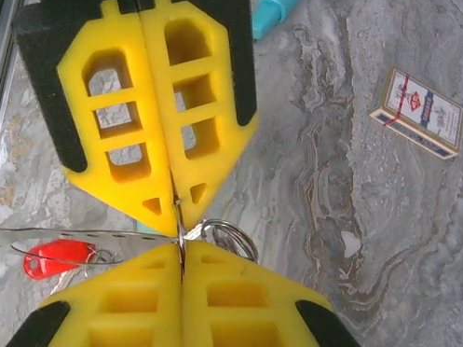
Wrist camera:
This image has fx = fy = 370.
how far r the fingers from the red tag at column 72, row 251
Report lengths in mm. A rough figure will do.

~182 mm.

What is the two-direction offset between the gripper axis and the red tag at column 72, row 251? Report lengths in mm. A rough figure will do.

74 mm left / 115 mm down.

